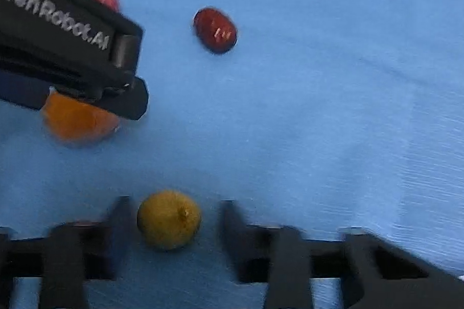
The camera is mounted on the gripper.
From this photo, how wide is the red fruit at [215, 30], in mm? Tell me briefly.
22 millimeters
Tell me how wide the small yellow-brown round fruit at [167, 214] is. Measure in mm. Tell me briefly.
Best guess: 26 millimeters.
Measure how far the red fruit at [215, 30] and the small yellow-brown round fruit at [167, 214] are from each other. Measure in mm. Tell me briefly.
120 millimeters or so.
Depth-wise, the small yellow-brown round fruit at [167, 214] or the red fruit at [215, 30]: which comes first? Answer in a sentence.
The small yellow-brown round fruit is in front.
